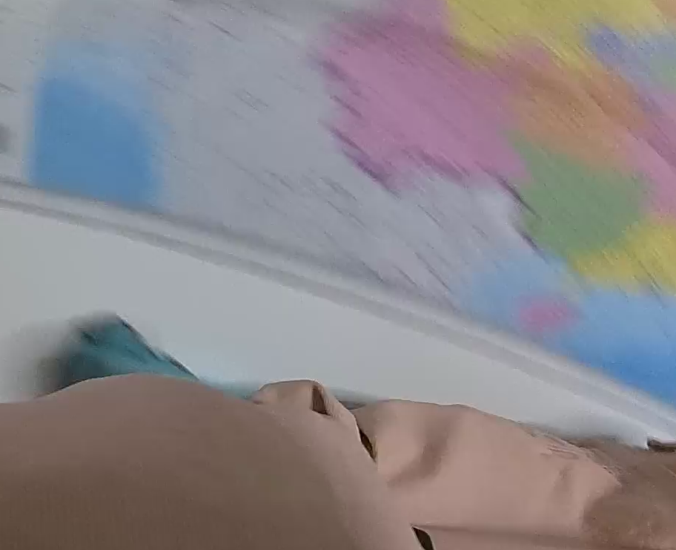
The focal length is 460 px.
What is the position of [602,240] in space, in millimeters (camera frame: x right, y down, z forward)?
(147, -27, 230)

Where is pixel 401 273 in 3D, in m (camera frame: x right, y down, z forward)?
(0.035, -0.001, 0.252)

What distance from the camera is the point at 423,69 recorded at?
206mm

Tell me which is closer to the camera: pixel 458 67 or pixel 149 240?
pixel 458 67

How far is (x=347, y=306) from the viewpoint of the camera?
0.867ft

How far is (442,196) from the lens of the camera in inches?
9.12

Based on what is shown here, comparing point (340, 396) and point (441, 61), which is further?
point (340, 396)

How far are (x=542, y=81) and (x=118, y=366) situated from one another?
0.299 m

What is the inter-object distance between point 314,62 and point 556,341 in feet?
0.683

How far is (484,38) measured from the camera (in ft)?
0.643

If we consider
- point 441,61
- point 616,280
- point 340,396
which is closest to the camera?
point 441,61

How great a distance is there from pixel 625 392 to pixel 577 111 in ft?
0.630

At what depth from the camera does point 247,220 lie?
9.74 inches

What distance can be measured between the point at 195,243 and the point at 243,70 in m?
0.101

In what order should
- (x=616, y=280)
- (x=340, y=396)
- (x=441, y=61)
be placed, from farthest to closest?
(x=340, y=396)
(x=616, y=280)
(x=441, y=61)

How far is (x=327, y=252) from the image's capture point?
0.826 ft

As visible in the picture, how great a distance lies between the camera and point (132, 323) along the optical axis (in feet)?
0.925

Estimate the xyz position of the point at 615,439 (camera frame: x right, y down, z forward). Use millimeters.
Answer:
(213, 112, 287)

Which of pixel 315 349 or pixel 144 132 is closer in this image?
pixel 144 132

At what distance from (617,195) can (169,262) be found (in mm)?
257

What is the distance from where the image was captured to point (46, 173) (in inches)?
9.53

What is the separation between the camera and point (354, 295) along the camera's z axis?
0.261 m

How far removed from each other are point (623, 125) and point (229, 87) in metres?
0.201
